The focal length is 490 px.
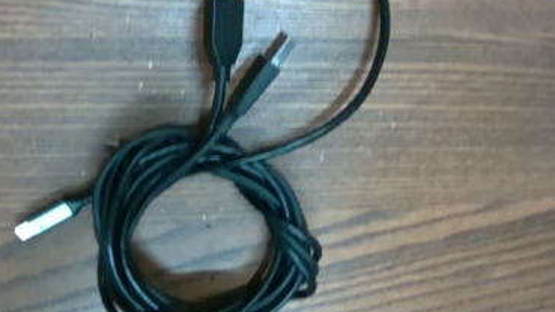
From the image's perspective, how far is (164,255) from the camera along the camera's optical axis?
250 millimetres

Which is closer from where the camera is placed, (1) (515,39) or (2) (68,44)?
(2) (68,44)

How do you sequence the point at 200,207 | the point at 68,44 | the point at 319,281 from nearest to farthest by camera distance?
1. the point at 68,44
2. the point at 200,207
3. the point at 319,281

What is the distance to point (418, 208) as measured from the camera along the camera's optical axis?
276mm

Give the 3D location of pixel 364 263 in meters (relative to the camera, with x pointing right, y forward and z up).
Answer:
(0.049, 0.274, -0.060)

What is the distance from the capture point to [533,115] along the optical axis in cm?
28.2

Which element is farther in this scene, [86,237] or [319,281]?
[319,281]

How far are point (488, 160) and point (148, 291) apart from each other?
0.199 metres

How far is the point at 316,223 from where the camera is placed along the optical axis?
0.870ft

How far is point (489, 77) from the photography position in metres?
0.273

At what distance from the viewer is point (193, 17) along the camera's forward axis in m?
0.236

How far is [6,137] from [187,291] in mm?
117

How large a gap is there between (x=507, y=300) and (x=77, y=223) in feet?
0.836

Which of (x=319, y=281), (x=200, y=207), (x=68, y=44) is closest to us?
(x=68, y=44)

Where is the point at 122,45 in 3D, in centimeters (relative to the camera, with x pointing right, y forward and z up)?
(-7.3, 23.1, 5.1)

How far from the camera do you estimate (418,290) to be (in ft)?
0.933

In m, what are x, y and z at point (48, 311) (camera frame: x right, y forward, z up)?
(-0.118, 0.241, -0.080)

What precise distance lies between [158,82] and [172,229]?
0.074m

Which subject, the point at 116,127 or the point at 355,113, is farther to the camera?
the point at 355,113

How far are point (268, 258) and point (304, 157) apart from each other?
0.189 feet

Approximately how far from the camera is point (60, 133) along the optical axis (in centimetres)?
23.1

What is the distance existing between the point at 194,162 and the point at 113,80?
55mm

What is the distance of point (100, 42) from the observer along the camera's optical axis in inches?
9.01
